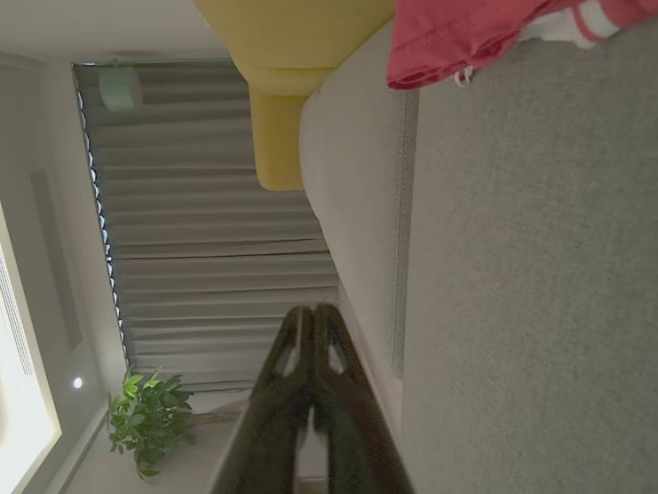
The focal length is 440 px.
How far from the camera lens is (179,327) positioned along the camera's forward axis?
3963mm

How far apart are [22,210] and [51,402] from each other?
148.2 centimetres

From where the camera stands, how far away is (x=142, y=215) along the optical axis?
12.022ft

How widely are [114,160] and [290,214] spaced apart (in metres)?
1.494

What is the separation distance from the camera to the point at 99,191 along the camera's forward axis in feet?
11.750

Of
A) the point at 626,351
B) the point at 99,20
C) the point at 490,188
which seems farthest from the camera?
the point at 99,20

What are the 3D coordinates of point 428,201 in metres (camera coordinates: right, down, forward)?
(0.074, -0.034, 0.335)

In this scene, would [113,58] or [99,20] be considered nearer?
[99,20]

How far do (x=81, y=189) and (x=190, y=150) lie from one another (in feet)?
3.136

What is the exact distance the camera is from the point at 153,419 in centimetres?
315.6

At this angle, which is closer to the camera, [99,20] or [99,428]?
[99,20]

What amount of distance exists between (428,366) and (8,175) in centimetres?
346.1

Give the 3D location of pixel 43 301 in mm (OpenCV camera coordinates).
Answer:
(-2198, 415, 3215)

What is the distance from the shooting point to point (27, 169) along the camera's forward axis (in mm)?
3114

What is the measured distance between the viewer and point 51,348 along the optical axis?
3260mm

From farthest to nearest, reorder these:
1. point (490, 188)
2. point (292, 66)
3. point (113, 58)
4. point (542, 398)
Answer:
point (113, 58) > point (292, 66) > point (490, 188) > point (542, 398)

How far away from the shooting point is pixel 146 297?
385.7 centimetres

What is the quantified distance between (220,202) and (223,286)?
0.761 m

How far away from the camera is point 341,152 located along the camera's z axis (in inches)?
36.19

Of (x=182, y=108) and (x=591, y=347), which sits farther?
(x=182, y=108)

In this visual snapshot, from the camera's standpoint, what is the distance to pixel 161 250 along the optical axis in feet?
12.304

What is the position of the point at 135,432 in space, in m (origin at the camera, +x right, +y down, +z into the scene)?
(-1.454, 1.388, 3.104)

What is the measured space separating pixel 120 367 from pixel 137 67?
262.5 cm
